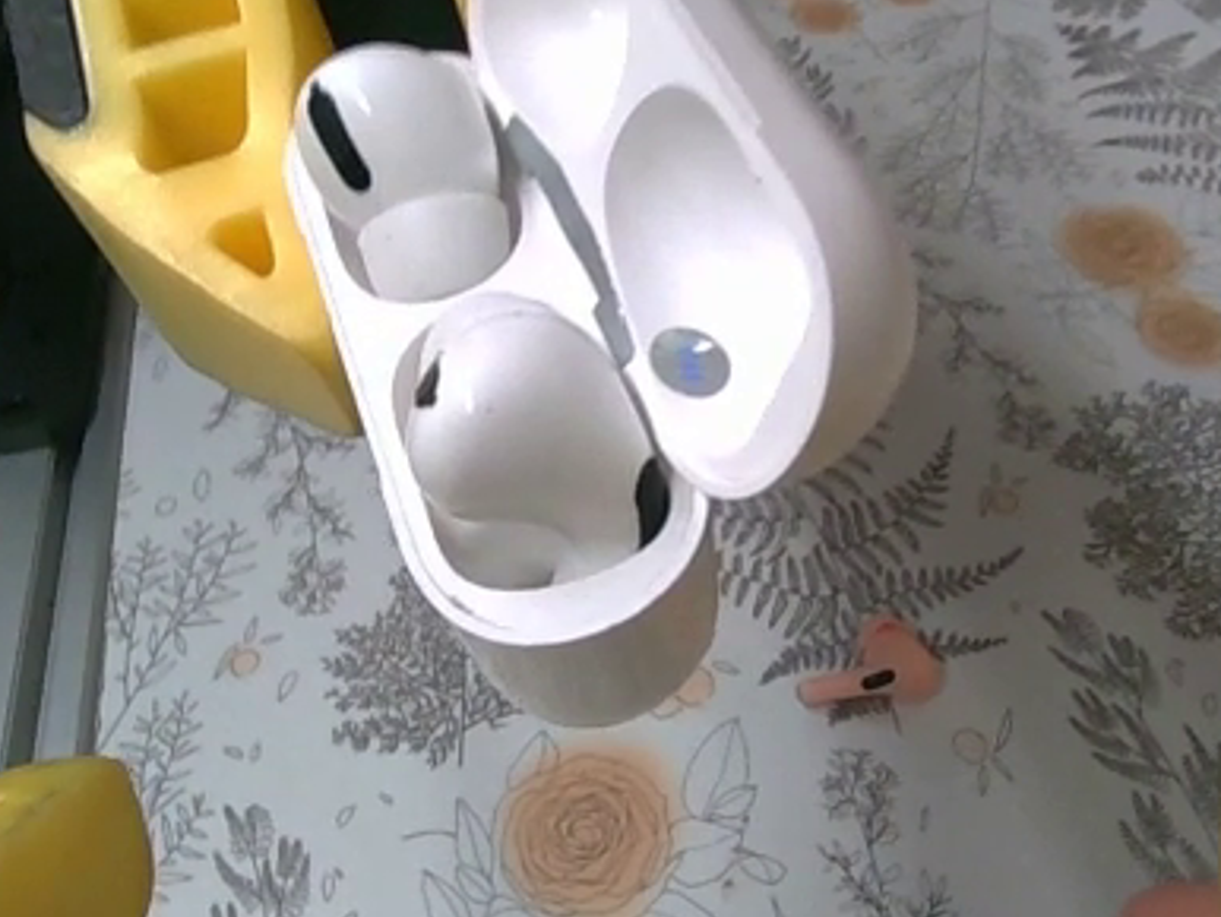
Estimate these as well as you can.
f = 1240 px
Is the earbud located at (396, 143) more than 3 cm wide, edge to edge? Format: JSON
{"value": false}
How far does the camera sit from the lid? I need it in cm. Format: JSON
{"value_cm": 8.5}
How big is the earbud located at (396, 143) along its longest side? I need it in cm. Format: JSON
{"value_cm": 2.1}
Taking depth into account, what's the distance between the lid located at (678, 153) and the charging case located at (700, 222)? I need it in cm. Format: JSON
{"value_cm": 0.5}
